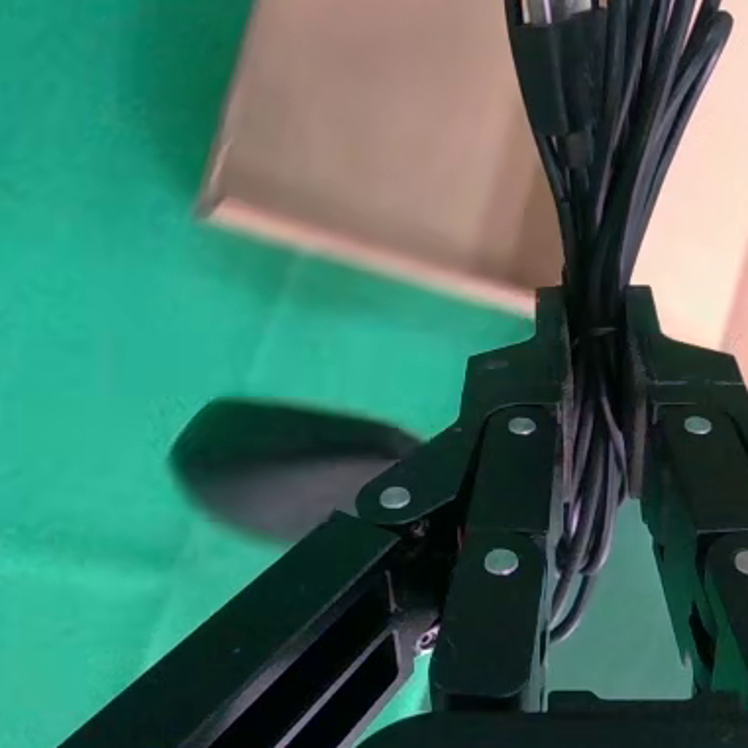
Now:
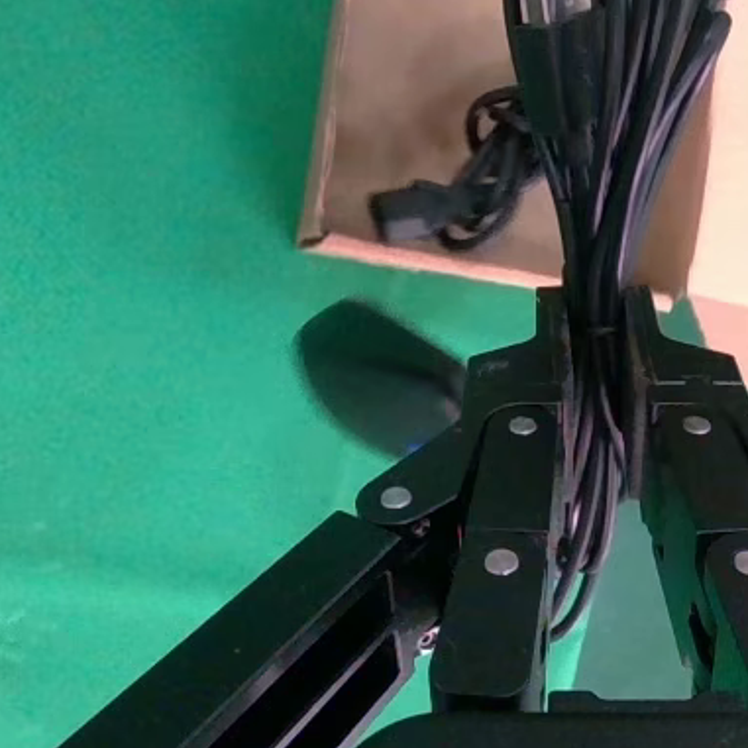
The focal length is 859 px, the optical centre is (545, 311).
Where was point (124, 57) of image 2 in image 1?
[27, 25]
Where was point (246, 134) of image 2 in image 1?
[150, 111]
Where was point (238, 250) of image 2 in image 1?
[134, 226]
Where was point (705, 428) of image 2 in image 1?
on the gripper
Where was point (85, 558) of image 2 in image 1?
out of view
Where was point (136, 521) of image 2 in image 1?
[12, 484]
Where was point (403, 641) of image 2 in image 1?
on the gripper
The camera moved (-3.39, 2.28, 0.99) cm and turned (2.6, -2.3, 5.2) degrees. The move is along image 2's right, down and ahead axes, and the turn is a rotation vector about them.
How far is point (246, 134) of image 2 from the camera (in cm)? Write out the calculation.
Same point in image 1: (150, 111)
Lens distortion: small
Without the rotation = (150, 111) rotated by (-2.6, 2.3, -5.2) degrees = (180, 189)
Disparity in x = 180 − 246 = -66 px
Pixels from centre = 180 − 545 = -365 px
Depth = (focal length × move right − pixels from centre × move ahead) / disparity = (859 × (-3.39) − (-365) × 0.99) / (-66) = (-2912.01 − (-361.35)) / (-66) = -2550.66 / (-66) = 38.6 cm
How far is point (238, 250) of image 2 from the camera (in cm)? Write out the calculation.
Same point in image 1: (134, 226)
Lens distortion: small
Without the rotation = (134, 226) rotated by (-2.6, 2.3, -5.2) degrees = (172, 302)
Disparity in x = 172 − 238 = -66 px
Pixels from centre = 172 − 545 = -373 px
Depth = (focal length × move right − pixels from centre × move ahead) / disparity = (859 × (-3.39) − (-373) × 0.99) / (-66) = (-2912.01 − (-369.27)) / (-66) = -2542.74 / (-66) = 38.5 cm
